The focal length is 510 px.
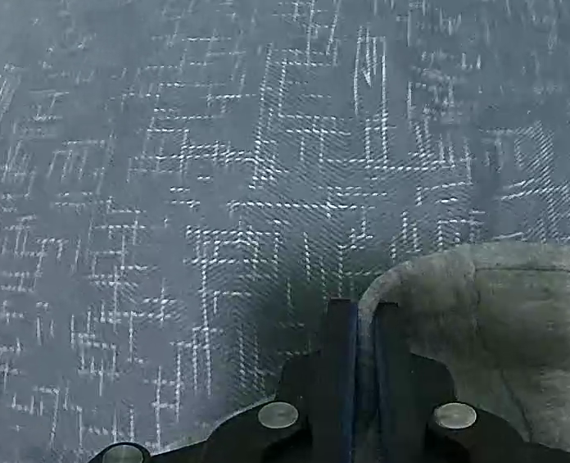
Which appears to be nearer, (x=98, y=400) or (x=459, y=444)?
(x=459, y=444)

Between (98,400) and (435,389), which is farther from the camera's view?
(98,400)

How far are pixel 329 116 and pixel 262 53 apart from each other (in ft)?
0.12

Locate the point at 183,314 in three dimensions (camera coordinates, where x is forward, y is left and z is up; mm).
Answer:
(138, 28, -23)

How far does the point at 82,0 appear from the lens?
0.619ft

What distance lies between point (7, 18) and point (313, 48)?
0.477 feet

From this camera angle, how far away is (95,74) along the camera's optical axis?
172mm

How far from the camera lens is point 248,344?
13.3 cm

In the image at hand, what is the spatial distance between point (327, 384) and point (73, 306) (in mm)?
89

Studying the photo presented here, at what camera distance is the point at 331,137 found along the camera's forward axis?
153mm

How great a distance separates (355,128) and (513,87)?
0.194 ft

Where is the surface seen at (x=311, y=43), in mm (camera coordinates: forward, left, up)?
(168, -8, 65)

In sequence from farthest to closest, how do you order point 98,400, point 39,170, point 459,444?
point 39,170 > point 98,400 > point 459,444

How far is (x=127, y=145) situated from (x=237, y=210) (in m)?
0.05

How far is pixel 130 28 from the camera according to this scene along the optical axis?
179mm

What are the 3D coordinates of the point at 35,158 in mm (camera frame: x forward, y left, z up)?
(162, 89, 23)

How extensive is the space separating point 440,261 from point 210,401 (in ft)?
0.23

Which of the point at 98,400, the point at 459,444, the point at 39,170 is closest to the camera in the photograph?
the point at 459,444

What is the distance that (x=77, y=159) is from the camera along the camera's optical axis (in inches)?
6.27

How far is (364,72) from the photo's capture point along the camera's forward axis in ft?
0.53

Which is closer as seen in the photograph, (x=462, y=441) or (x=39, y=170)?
(x=462, y=441)

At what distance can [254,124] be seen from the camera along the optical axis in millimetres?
157

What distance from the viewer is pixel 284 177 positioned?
0.15 m
